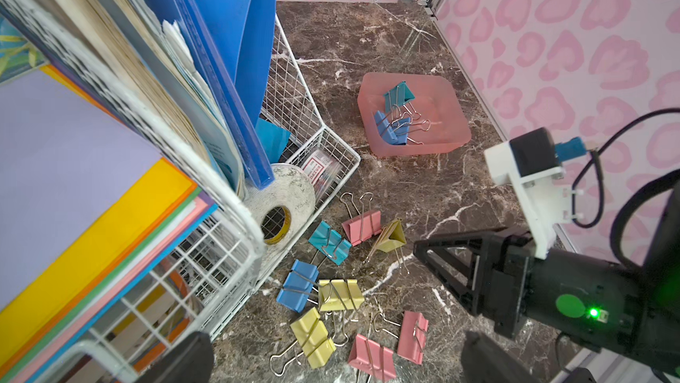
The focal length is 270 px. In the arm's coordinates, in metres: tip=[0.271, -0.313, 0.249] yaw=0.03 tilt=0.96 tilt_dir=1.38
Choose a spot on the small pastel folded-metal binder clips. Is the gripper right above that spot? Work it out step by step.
Small pastel folded-metal binder clips: pixel (340, 295)
Where the gripper would land: (274, 339)
Offset right in the image ≈ 0.072 m
Offset up in the image ≈ 0.043 m
Image right, in the arm's axes = (cos(yaw), sin(yaw)) = (cos(0.03), sin(0.03)) = (1.000, 0.030)
Image up, in the arm's axes = (-sin(yaw), cos(yaw)) = (-0.030, 1.000)
Move = offset right × image right + offset up × image up = 0.072 × (1.000, 0.030) + 0.043 × (-0.030, 1.000) = (0.071, 0.045) m
New position = tip + move = (0.271, -0.313) + (0.071, 0.045) = (0.342, -0.268) m
Length of the move = √(0.071² + 0.045²) = 0.084 m
Lined up (within 0.02 m)? 0.084 ≥ 0.02, so no
